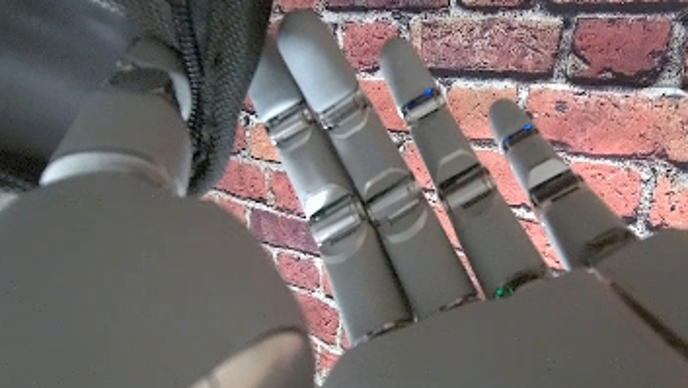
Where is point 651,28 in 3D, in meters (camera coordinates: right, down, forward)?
(0.301, -0.149, 0.388)

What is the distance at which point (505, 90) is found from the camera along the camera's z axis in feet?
1.547

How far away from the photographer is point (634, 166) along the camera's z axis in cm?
41.0

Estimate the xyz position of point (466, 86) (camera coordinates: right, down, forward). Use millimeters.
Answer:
(148, -117, 500)

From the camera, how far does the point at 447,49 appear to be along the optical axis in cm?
50.7

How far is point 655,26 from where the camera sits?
0.386 m

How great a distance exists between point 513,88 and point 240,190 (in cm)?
49.7

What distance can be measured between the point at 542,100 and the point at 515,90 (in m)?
0.032

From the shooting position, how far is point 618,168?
0.419 meters

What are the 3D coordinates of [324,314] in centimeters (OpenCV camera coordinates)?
(-2.7, 18.4, 72.7)

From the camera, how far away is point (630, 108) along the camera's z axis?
404 mm

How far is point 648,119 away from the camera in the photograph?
1.301 ft

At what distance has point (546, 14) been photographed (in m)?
0.441

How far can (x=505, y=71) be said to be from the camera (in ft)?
1.544
